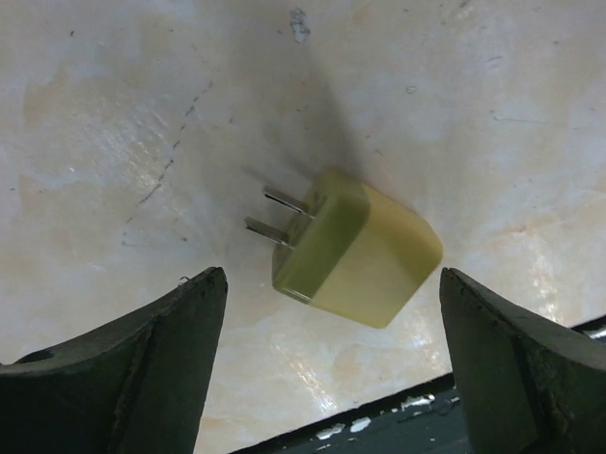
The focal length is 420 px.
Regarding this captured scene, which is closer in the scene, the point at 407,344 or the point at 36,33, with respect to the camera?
the point at 36,33

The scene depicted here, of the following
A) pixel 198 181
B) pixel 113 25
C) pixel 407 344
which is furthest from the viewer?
pixel 407 344

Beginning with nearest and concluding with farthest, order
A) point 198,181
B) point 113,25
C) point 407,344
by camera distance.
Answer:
1. point 113,25
2. point 198,181
3. point 407,344

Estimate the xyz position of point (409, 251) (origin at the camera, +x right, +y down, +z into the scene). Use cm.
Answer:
(3.4, 0.8, 13.0)

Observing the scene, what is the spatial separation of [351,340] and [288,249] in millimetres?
67

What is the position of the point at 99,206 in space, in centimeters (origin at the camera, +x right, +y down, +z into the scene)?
(-7.0, -0.7, 14.8)

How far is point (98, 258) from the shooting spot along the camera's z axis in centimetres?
15.8

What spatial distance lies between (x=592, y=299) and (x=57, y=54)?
0.22m

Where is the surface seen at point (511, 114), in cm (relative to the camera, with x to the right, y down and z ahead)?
(7.0, -3.8, 13.5)

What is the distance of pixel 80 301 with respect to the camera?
16.7 centimetres

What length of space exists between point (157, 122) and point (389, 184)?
79 mm

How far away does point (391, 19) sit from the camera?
0.12m

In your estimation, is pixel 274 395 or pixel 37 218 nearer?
pixel 37 218

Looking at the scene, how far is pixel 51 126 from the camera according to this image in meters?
0.13

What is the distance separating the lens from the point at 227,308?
0.17 metres

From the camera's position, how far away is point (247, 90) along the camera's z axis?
13.0 centimetres

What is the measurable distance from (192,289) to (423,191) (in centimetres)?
8.5

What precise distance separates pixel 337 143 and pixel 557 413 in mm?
97

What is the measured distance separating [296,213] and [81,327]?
102 mm

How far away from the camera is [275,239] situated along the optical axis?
0.15 metres

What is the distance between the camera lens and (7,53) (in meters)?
0.12

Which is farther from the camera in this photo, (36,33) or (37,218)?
(37,218)

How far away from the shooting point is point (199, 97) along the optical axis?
0.13 metres
